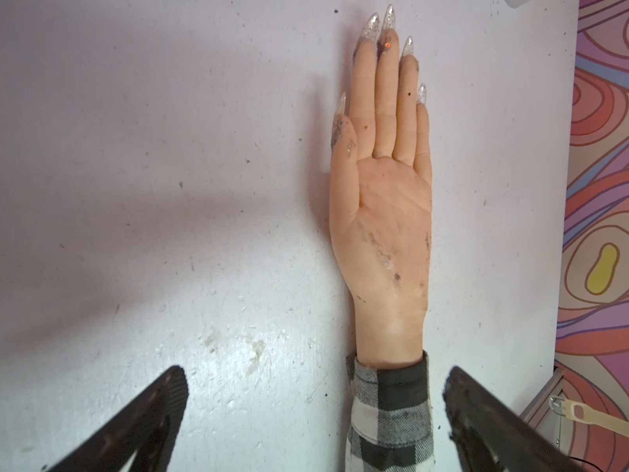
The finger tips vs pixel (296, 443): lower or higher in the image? In the image, the finger tips appear higher than pixel (296, 443).
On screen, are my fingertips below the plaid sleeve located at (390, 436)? No.
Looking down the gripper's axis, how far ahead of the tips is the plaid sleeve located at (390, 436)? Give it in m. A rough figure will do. Ignoring sideways offset, the plaid sleeve located at (390, 436) is ahead of the fingertips along the gripper's axis by 0.03 m.
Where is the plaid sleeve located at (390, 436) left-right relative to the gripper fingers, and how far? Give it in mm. Lining my fingers up with the plaid sleeve located at (390, 436) takes a sideways move of 49 mm right.
